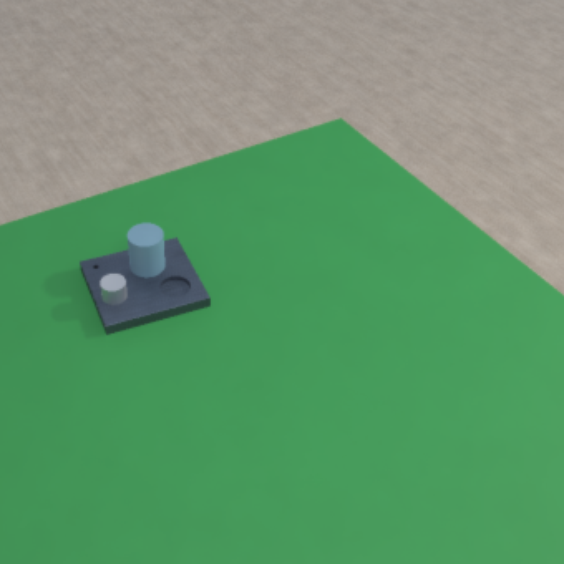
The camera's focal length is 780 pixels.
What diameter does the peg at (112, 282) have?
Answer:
1 in
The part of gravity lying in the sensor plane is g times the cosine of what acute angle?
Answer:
43°
